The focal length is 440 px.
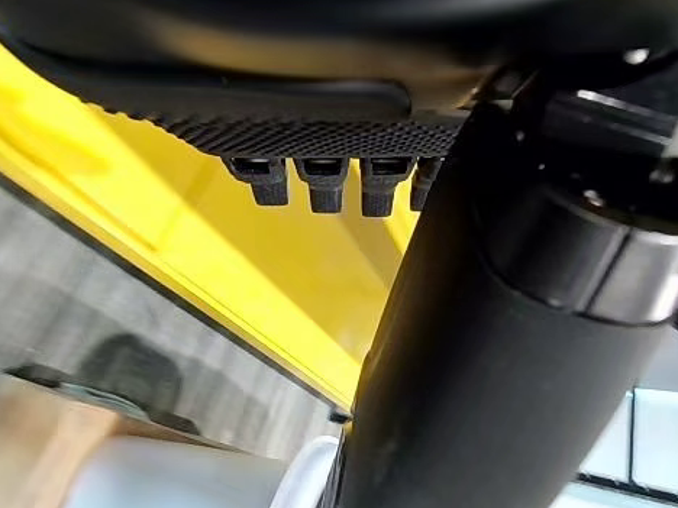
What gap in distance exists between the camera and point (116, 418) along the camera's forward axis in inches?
21.53

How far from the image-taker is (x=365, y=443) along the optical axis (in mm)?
78

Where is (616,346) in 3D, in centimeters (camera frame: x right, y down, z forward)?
(3.6, 1.2, 5.6)

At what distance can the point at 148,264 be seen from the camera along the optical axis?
22.24 inches

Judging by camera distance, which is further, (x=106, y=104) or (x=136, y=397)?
(x=136, y=397)

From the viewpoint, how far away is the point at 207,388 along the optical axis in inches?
35.43

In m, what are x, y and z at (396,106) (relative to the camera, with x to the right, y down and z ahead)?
(0.008, -0.021, 0.060)

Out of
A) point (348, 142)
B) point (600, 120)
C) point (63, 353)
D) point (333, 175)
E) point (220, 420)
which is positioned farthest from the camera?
point (220, 420)

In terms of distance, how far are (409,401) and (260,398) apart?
103.8 centimetres

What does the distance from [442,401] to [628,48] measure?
0.171 ft

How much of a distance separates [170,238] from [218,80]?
55.7 cm

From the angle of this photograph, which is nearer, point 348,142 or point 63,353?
point 348,142

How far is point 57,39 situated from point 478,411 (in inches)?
2.98

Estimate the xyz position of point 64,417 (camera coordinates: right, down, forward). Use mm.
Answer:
(-308, 184, 509)

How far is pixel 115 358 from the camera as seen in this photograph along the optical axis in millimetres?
728

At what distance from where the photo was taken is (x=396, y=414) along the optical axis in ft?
0.235

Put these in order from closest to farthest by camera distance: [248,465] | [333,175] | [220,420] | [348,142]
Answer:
[348,142]
[333,175]
[248,465]
[220,420]

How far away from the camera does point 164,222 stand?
0.568 meters

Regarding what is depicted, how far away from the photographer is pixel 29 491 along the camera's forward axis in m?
0.490

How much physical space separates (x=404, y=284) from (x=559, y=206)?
0.089ft

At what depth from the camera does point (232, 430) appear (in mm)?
973
